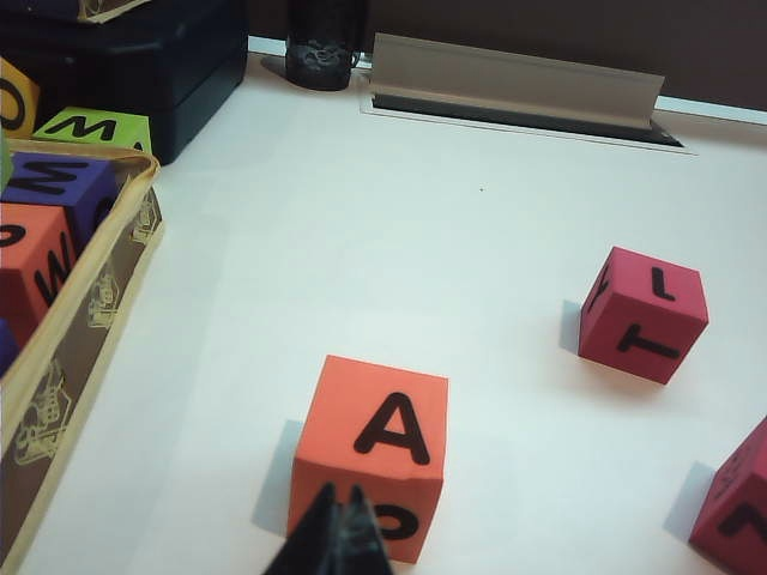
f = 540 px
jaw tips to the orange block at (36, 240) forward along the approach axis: 15.5 centimetres.
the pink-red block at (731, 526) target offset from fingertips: Right by 14.4 centimetres; down by 11.0 centimetres; forward by 8.1 centimetres.
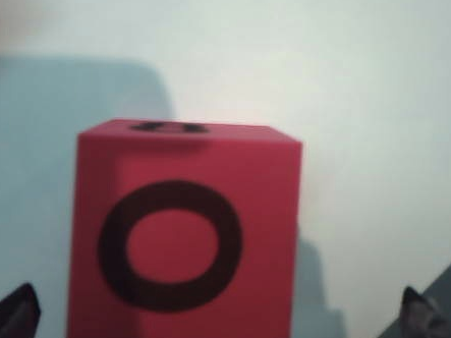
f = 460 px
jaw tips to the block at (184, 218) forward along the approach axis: 1.5 centimetres.
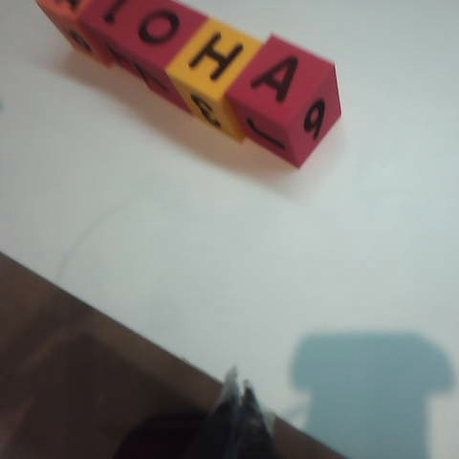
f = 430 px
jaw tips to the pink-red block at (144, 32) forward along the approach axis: 27.0 centimetres.
